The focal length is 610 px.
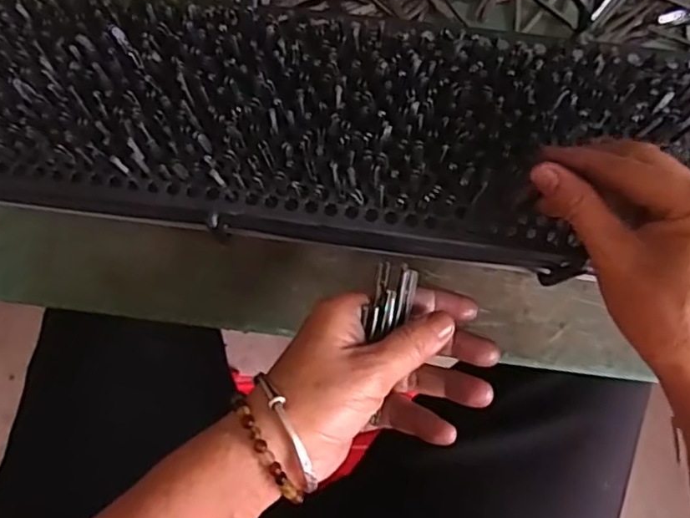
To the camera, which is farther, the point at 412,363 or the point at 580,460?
the point at 580,460

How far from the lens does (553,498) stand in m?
0.440

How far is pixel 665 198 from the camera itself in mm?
280

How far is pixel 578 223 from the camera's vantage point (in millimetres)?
304

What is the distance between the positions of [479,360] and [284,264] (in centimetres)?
14.8

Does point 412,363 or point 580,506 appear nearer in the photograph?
point 412,363

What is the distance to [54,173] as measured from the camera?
13.94 inches

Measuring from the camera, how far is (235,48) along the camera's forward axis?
0.351 m

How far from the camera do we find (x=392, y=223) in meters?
0.354

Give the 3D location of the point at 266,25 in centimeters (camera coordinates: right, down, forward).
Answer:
(-4.9, -14.4, 35.5)

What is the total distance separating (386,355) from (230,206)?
0.411 ft

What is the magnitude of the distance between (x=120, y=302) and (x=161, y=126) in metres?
0.131

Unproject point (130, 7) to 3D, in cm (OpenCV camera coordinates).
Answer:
(-13.4, -15.7, 35.7)

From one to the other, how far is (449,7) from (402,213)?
19.1 centimetres

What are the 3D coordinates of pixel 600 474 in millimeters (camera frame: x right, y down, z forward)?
(178, 148, 454)

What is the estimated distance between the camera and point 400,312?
331 mm

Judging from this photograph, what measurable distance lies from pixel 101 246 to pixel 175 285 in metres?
0.062

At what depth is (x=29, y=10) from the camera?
0.354 m

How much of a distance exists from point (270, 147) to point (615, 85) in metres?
0.206

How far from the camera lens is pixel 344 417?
29.5cm
